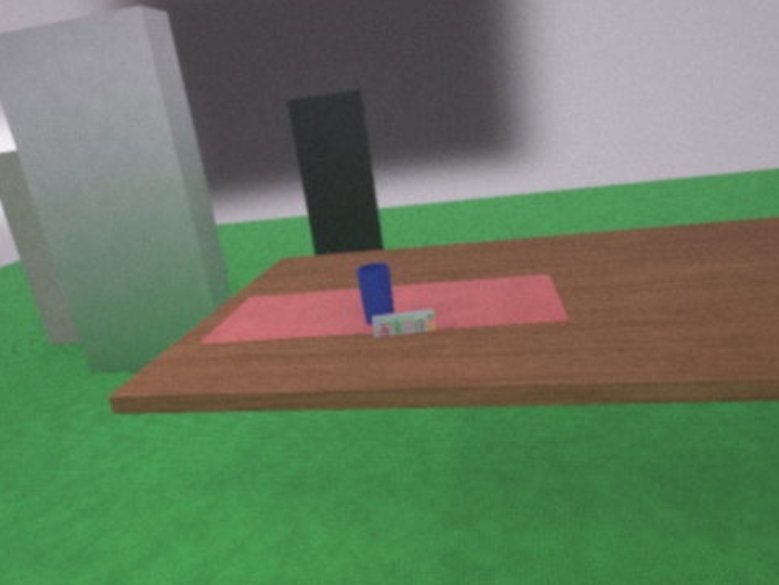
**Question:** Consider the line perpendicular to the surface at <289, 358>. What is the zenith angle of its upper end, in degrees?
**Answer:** around 0°

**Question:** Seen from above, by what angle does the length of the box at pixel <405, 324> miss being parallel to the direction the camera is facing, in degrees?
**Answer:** around 87°

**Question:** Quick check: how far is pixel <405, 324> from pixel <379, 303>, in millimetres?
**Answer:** around 61 mm

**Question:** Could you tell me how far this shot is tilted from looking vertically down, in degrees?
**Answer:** around 71°

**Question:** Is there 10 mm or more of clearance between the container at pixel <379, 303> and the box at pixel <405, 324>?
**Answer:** yes

